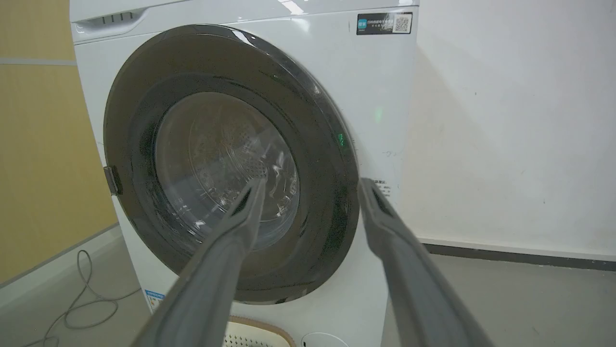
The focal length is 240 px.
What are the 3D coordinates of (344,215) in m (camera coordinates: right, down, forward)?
(0.056, 0.063, 0.347)

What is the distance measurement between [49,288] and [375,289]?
1.142 m

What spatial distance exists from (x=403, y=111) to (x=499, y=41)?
2.050 ft

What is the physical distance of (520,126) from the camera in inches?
28.11

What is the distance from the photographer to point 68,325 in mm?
662

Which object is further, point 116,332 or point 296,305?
point 116,332

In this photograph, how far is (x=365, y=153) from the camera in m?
0.350

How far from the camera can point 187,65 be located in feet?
1.143

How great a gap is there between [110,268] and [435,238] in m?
1.279

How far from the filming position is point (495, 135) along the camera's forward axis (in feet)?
2.421

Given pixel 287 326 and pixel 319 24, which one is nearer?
pixel 319 24

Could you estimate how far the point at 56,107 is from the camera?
31.85 inches

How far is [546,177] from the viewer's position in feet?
2.431

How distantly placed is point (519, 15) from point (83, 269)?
1727 mm

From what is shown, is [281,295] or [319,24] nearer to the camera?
[319,24]

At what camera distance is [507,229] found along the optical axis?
0.825 metres

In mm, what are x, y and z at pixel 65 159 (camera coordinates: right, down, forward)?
(-919, -52, 857)

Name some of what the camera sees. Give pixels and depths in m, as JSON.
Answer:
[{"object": "door", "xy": [318, 144], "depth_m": 0.336}, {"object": "white wall", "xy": [505, 121], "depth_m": 0.719}]
